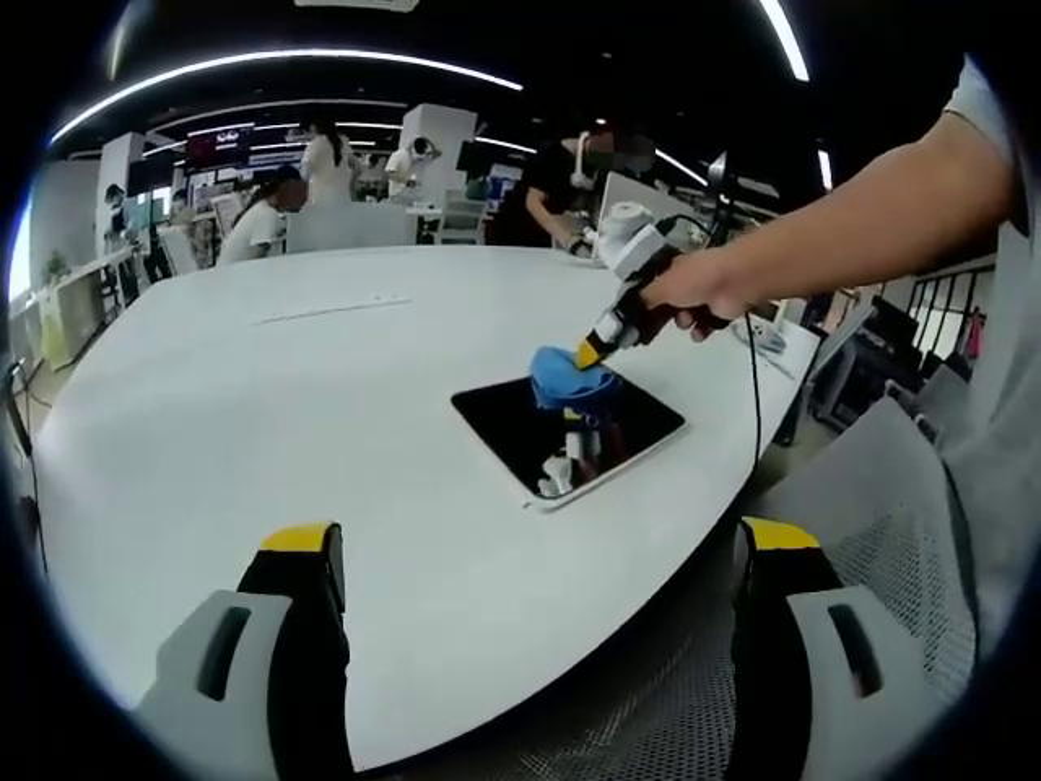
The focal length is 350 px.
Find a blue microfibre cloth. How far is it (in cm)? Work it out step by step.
Location: (561, 386)
Endpoints: (530, 377), (618, 381)
Span in the image = √((618 − 530)² + (381 − 377)²) = 88 px
True span ≈ 10.3 cm
Depth = focal length × true span ÷ span in the image = 350 × 10.3 ÷ 88 = 41.0 cm
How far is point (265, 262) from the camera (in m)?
0.857
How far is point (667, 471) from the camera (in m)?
0.320
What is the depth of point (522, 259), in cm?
115.5
